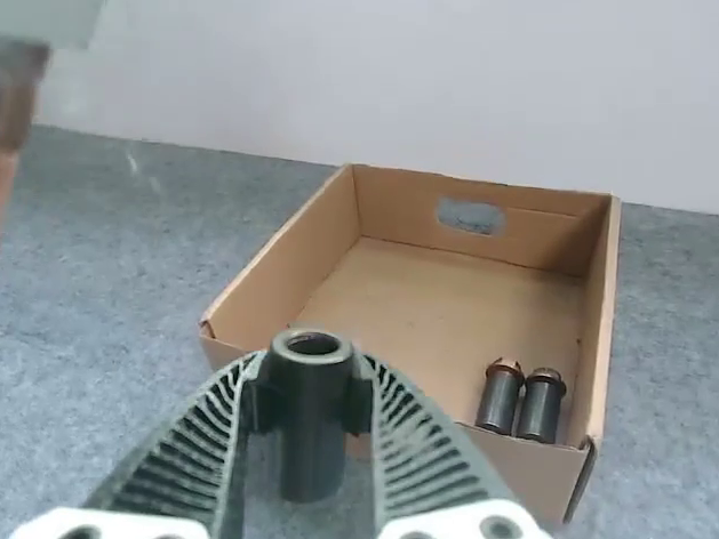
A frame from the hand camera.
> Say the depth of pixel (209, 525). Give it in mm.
77
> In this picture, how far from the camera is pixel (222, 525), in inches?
3.1
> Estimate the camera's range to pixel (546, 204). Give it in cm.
33.7
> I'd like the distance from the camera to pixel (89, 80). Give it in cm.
58.2
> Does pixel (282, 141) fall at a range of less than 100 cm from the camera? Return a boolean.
true
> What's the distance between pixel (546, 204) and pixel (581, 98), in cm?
11.7
